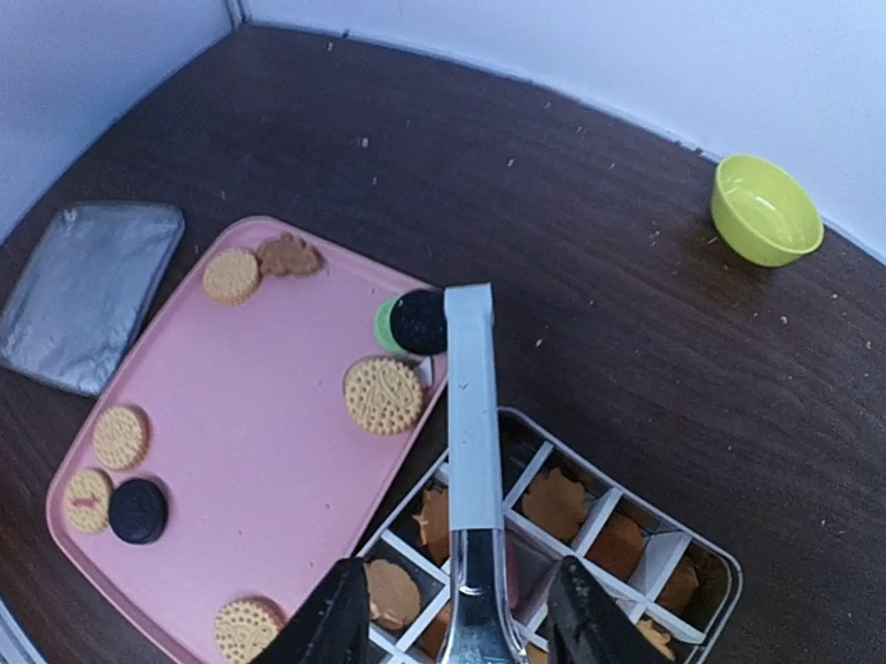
Side to side, the width of the round tan cookie at (382, 390) is about 4.8cm.
A straight line from the round tan cookie at (382, 390) to the black cookie at (136, 512) would be 19.0cm long.
The range from the camera to the small green bowl at (764, 213) is 36.8cm.
